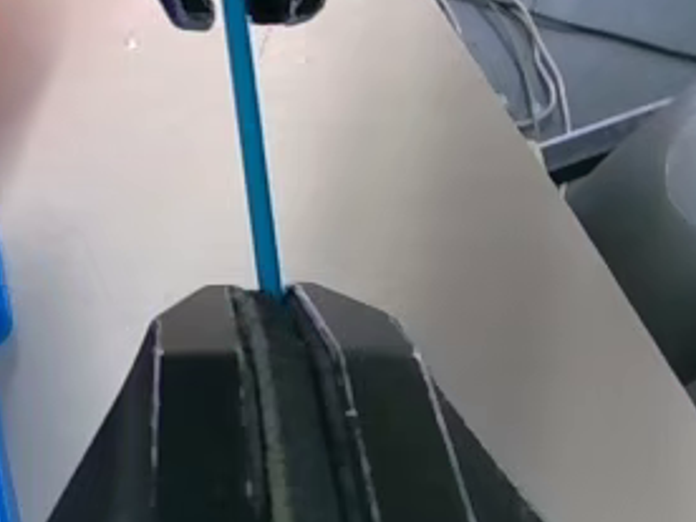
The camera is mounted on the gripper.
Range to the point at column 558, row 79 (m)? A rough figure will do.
roughly 1.19 metres

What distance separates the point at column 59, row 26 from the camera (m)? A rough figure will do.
roughly 0.32 metres

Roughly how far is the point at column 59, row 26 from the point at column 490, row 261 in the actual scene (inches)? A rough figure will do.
roughly 6 inches

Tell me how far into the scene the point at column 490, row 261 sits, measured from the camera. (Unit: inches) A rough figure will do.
roughly 11 inches

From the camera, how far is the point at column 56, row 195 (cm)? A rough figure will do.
roughly 28 centimetres

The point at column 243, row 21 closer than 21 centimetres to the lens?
yes

